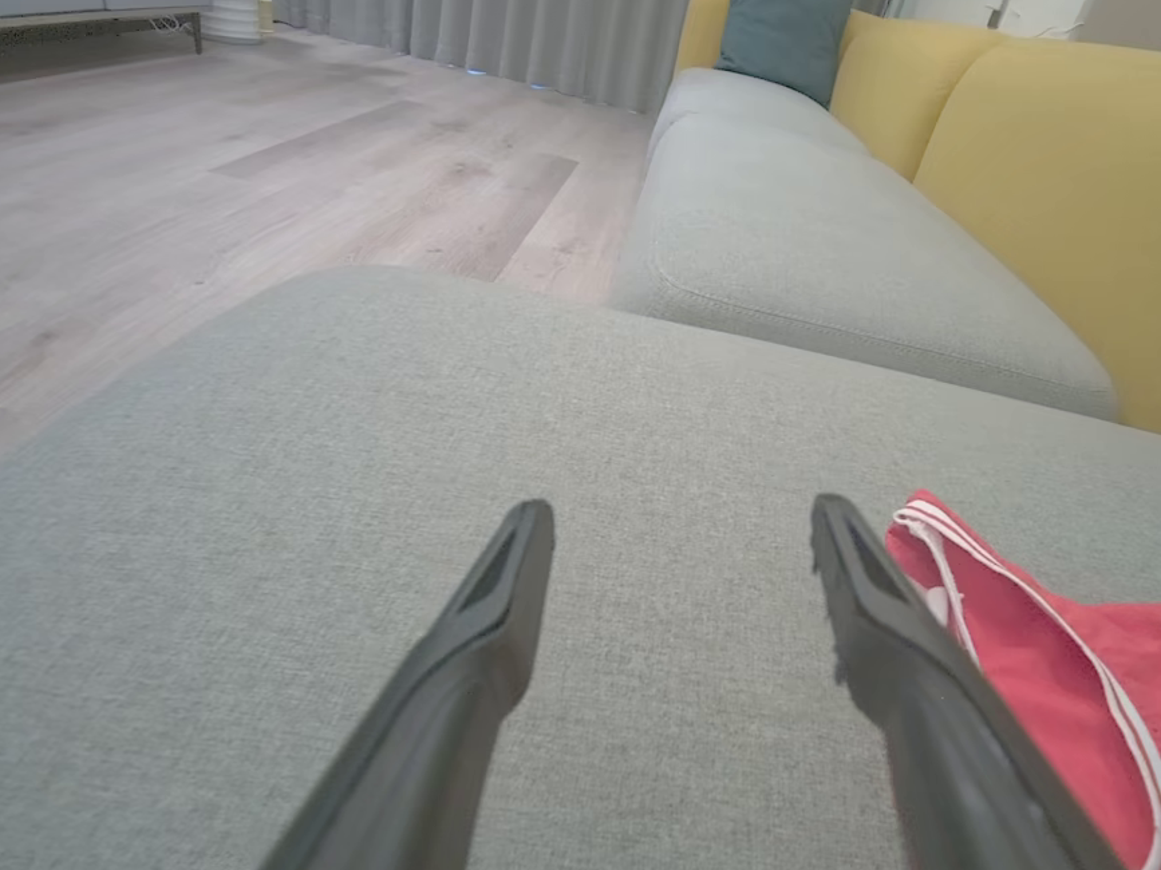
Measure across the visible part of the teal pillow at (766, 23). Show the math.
Physical size ≈ 43.4 cm
Opposite edges: (728, 15), (839, 40)
Size in the image = √((839 - 728)² + (40 - 15)²) = 114 px
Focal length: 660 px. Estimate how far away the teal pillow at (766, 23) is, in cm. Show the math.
Depth = focal length × physical size / size in the image = 660 × 43.4 / 114 = 251.3 cm
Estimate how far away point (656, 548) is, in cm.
26.9
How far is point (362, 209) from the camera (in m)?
1.501
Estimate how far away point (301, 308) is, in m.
0.388
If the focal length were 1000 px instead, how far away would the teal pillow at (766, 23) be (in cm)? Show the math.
Depth = focal length × physical size / size in the image = 1000 × 43.4 / 114 = 380.7 cm
